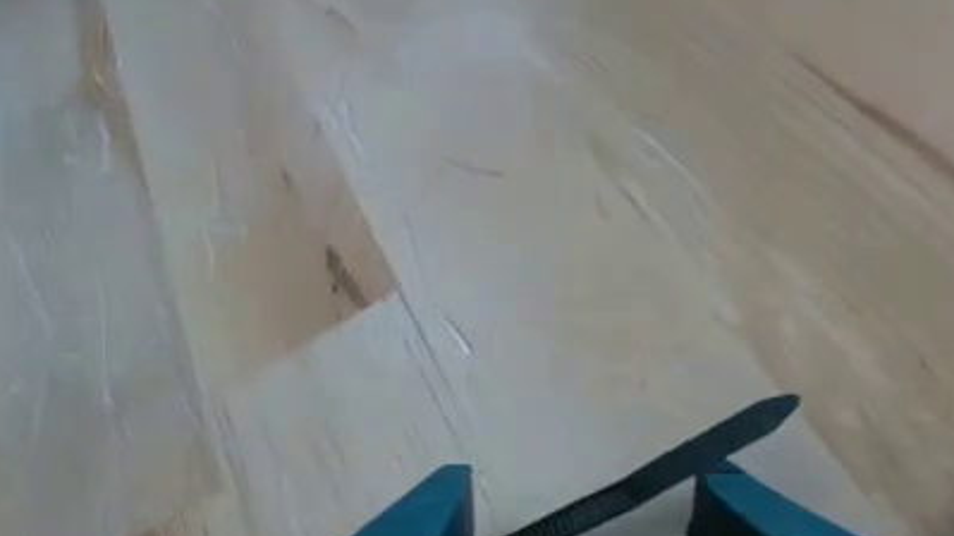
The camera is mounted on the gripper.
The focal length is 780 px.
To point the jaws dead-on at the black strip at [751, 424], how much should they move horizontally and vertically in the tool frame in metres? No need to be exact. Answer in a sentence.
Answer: Translate 0.02 m right and 0.01 m up.
